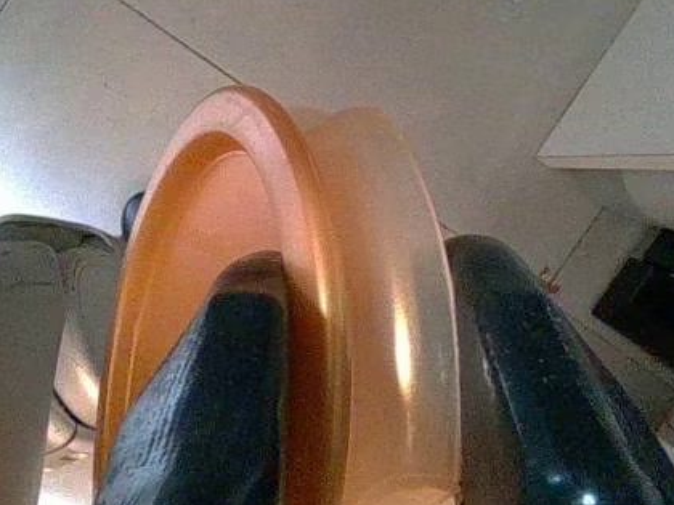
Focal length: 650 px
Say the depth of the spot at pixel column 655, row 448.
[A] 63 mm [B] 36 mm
A
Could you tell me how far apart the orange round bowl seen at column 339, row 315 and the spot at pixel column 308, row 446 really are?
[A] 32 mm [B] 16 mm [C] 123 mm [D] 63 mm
B
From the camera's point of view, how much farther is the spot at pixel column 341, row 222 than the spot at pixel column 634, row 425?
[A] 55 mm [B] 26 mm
B
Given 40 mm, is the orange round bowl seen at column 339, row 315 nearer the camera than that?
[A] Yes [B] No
B
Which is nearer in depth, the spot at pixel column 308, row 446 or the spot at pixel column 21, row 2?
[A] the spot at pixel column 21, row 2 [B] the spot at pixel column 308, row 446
B
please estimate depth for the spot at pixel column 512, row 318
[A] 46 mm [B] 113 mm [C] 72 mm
C
